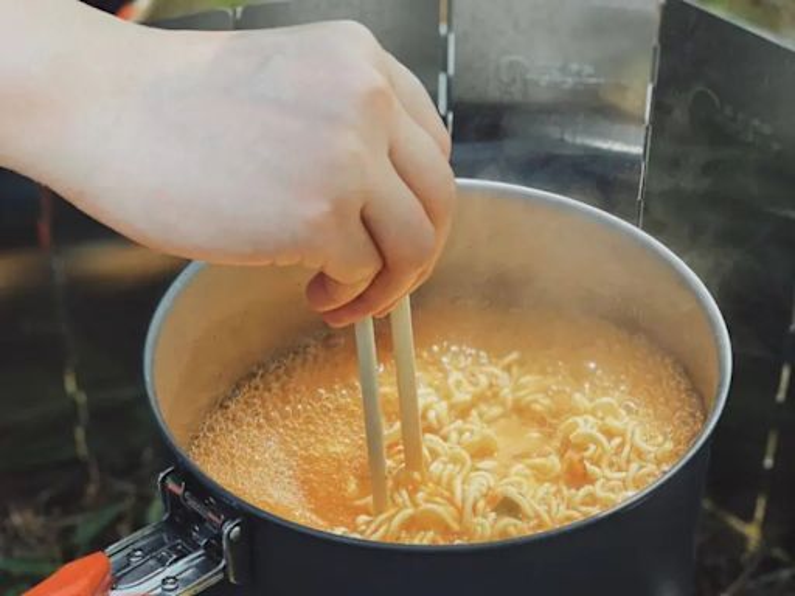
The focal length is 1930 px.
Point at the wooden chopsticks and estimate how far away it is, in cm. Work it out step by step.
Location: (402, 393)
Opposite edges: (382, 511), (402, 298)
Span in the image = √((402 − 382)² + (511 − 298)²) = 214 px
True span ≈ 6.3 cm
Depth = focal length × true span ÷ span in the image = 1930 × 6.3 ÷ 214 = 56.8 cm
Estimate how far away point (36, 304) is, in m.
0.786
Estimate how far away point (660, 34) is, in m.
0.709
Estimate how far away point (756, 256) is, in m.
0.732
